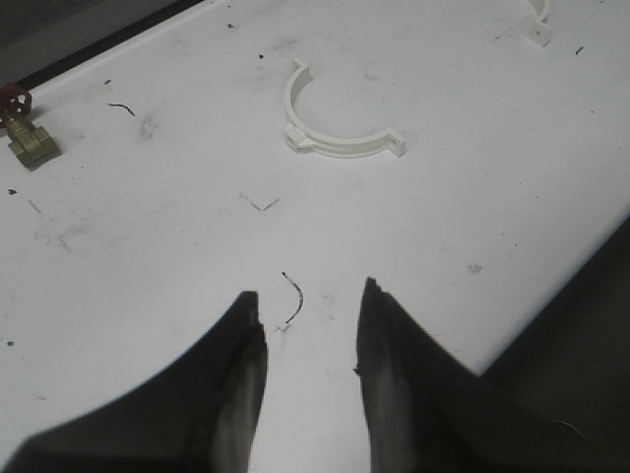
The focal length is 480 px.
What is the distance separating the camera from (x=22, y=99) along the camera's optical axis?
47.0 centimetres

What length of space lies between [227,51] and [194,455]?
513mm

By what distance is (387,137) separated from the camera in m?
0.430

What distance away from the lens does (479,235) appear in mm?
394

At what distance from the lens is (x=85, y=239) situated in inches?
15.87

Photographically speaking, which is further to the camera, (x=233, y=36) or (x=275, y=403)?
(x=233, y=36)

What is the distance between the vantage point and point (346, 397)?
0.330 m

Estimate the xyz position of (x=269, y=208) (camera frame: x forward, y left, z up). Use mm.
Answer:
(414, 40, 5)

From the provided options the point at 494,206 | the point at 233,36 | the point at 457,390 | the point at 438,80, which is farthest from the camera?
the point at 233,36

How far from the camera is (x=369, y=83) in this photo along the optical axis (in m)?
0.490

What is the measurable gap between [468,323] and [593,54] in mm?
335

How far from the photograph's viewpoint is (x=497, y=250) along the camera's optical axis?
385 millimetres

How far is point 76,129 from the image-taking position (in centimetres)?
46.8

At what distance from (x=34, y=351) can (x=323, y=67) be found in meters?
0.363

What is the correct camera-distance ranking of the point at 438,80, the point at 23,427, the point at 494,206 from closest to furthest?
1. the point at 23,427
2. the point at 494,206
3. the point at 438,80

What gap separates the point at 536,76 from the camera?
488 millimetres

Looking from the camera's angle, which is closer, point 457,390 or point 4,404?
point 457,390

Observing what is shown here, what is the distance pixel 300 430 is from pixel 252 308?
24.3 cm

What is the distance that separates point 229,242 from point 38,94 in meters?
0.274

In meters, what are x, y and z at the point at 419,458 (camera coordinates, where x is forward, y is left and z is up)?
(0.075, -0.016, -0.038)

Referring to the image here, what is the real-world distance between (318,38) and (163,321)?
33.9 centimetres

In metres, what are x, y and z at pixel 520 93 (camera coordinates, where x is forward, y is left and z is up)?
(0.477, -0.200, 0.119)

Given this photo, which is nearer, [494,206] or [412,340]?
[412,340]
